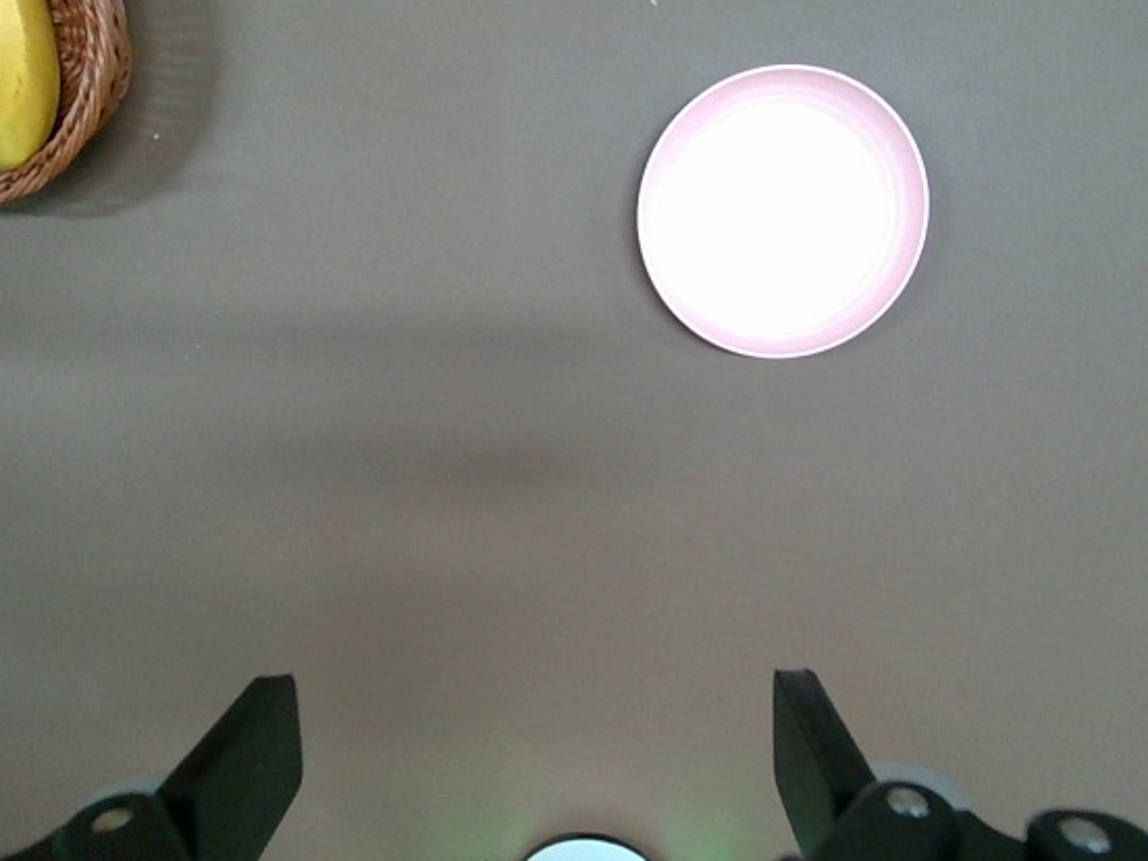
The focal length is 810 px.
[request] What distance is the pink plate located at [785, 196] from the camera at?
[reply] 559 mm
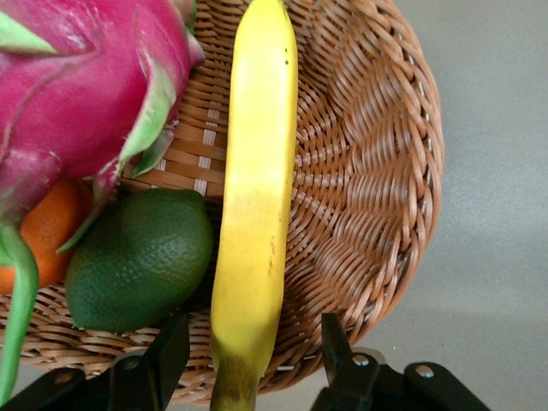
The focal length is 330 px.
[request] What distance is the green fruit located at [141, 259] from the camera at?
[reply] 155 mm
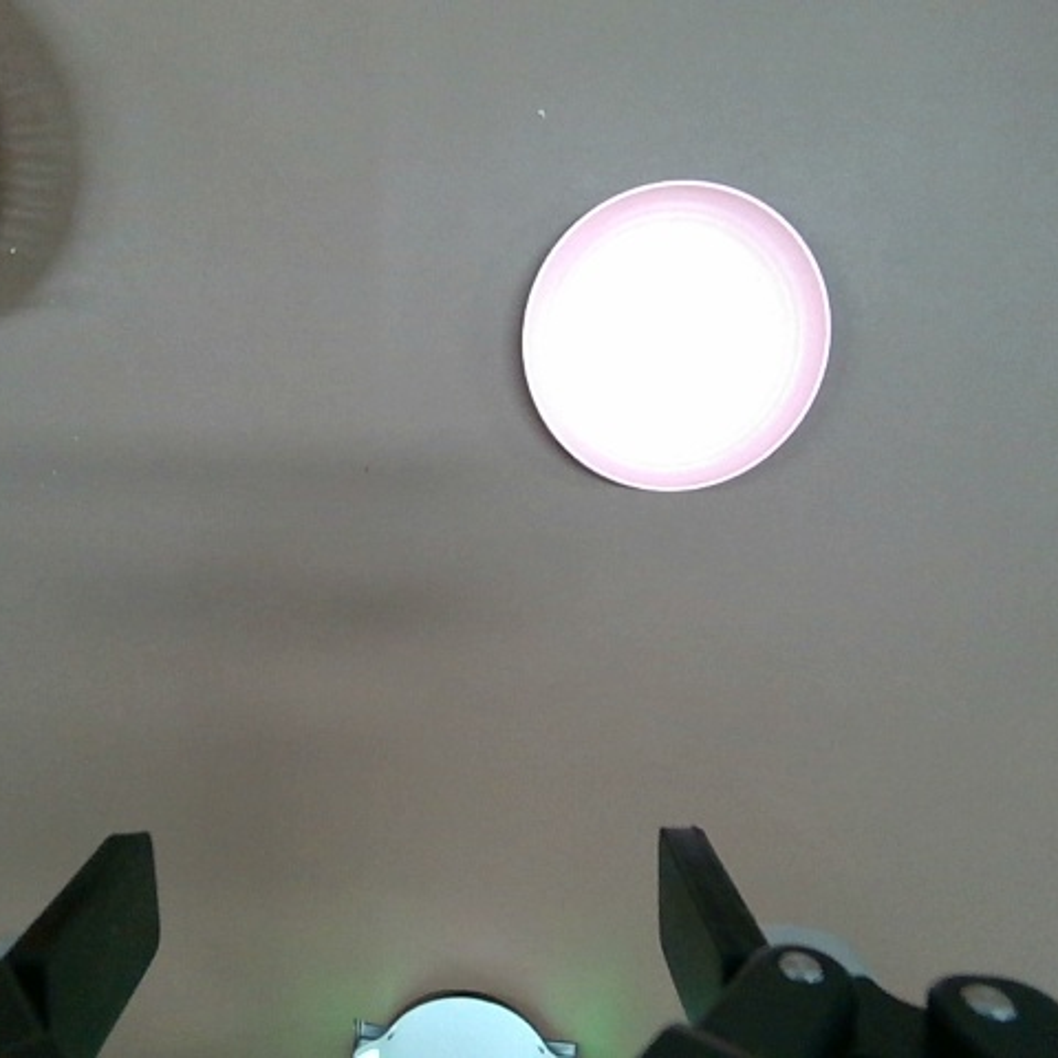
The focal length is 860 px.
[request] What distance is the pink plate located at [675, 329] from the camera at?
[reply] 562 mm
